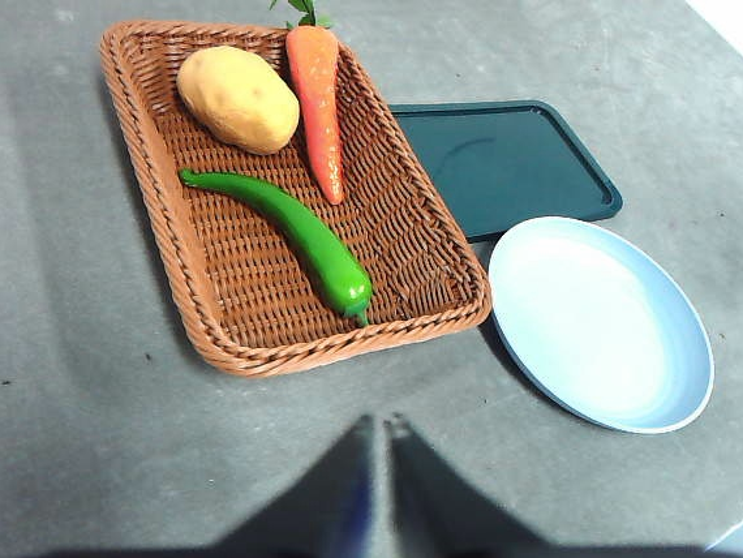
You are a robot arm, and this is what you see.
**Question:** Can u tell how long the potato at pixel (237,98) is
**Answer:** 8.9 cm

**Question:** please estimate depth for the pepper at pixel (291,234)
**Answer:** 40.0 cm

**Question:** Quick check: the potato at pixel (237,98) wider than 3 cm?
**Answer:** yes

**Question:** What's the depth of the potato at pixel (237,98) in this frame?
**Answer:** 41.3 cm

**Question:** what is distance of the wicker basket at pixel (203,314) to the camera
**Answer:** 31.1 cm

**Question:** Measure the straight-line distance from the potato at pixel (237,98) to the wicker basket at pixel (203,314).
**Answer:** 18.1 cm

